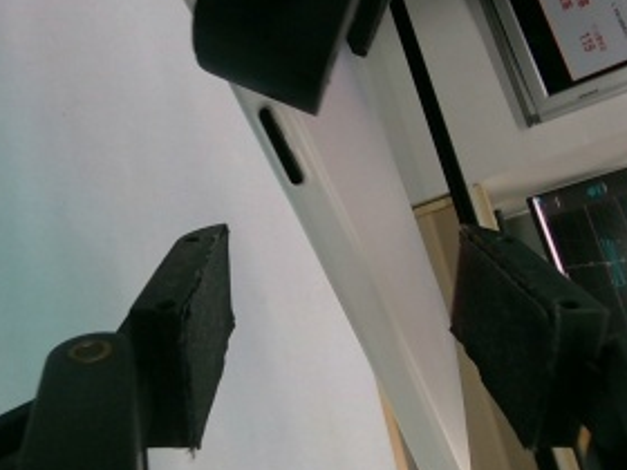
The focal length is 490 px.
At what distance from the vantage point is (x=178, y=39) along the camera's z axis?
0.31 m

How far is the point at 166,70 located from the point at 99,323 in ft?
0.55

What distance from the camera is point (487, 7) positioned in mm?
1425

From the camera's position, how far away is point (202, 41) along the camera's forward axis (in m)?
0.08

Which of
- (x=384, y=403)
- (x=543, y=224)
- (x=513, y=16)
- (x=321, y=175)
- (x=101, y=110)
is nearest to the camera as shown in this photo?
(x=321, y=175)

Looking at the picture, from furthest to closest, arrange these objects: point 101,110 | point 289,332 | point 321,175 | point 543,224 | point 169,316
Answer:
point 543,224
point 289,332
point 101,110
point 321,175
point 169,316

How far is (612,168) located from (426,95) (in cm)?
84.3

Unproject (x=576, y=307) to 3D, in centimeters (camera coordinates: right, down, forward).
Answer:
(3.8, 1.0, 7.1)

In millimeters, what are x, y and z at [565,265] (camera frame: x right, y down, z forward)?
(856, 103, 1667)

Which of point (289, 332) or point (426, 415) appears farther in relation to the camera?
point (289, 332)

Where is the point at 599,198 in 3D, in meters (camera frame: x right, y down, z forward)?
(0.969, -0.126, 1.663)

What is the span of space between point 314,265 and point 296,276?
4.0 cm

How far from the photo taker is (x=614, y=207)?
1.64m

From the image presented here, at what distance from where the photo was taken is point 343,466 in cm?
33.7

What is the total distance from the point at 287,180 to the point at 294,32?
3.1 centimetres

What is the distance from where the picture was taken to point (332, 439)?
336 millimetres

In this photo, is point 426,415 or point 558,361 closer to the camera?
point 558,361

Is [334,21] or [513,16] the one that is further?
[513,16]

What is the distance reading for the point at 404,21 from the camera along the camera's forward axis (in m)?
1.25

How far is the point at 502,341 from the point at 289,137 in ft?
0.17

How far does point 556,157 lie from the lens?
4.499ft

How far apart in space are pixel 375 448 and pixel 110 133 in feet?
1.04

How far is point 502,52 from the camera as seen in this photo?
4.619 ft
